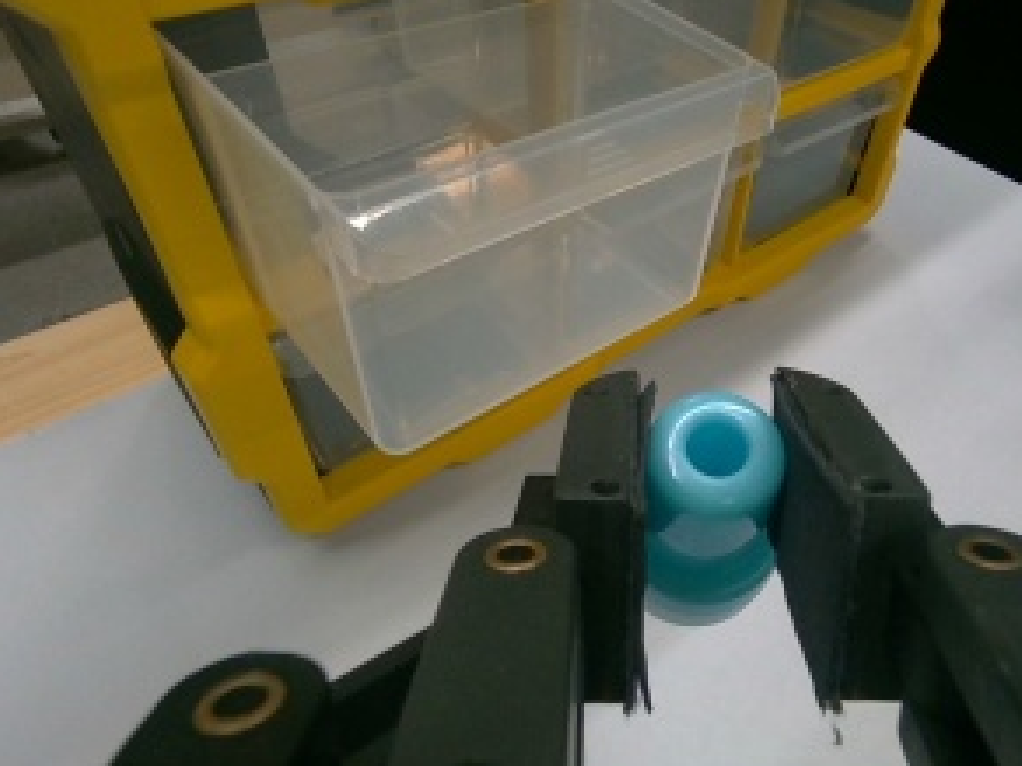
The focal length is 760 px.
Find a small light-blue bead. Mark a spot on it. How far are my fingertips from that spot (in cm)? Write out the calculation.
Where the fingertips would meet: pixel (695, 435), depth ≈ 11.2 cm
Small light-blue bead: pixel (715, 498), depth ≈ 9.0 cm
Forward = object depth - fingertip depth = 9.0 - 11.2 = -2.2 cm
Right of the fingertips ≈ 0.0 cm
Down from the fingertips ≈ 0.6 cm
Total distance = √(forward² + right² + down²) = √((-2.2)² + 0.0² + 0.6²) = 2.3 cm
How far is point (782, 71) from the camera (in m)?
0.342
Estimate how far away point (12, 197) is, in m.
1.433
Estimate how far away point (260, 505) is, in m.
0.317
